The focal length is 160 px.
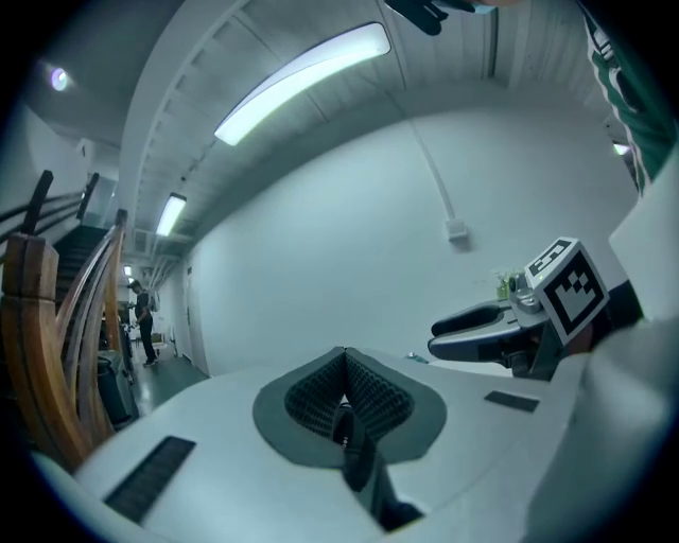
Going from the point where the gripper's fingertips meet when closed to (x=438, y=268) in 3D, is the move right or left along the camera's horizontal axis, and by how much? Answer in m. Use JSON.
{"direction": "right", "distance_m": 0.458}

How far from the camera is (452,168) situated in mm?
693

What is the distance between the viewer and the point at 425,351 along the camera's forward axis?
0.695 metres

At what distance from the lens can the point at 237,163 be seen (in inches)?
53.98

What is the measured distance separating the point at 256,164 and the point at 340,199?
4.194 ft

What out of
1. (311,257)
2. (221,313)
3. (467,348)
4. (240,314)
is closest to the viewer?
(467,348)

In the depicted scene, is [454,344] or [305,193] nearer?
[454,344]

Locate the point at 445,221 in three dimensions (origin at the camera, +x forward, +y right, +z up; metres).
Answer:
(0.708, 0.514, 0.239)

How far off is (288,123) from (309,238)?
1.099 meters

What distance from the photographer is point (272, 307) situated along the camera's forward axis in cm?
116.5

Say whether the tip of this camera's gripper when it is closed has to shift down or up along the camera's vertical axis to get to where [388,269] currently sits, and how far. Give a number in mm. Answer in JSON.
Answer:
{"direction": "up", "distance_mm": 47}

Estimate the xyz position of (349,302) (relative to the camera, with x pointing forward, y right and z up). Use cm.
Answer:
(89.6, 4.0, -19.4)

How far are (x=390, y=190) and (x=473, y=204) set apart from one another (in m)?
0.449

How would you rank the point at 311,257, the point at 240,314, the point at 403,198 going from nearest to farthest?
the point at 403,198 < the point at 311,257 < the point at 240,314

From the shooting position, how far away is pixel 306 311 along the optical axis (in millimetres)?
1020

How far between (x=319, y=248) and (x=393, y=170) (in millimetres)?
660

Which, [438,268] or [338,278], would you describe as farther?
[338,278]

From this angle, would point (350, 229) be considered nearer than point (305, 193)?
Yes

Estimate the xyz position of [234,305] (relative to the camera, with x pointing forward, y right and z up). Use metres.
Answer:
(1.411, -1.075, -0.375)

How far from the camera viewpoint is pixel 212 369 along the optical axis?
1678mm

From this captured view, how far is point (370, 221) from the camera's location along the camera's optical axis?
88.1 cm

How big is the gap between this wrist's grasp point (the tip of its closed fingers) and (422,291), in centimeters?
73.7

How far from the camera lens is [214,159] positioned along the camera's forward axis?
3.948 ft

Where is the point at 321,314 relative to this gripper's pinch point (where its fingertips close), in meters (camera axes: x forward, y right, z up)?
(0.857, -0.135, -0.231)

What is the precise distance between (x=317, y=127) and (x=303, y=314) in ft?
5.145

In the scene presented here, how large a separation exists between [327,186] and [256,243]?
0.801 metres

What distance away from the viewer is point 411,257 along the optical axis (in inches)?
30.41
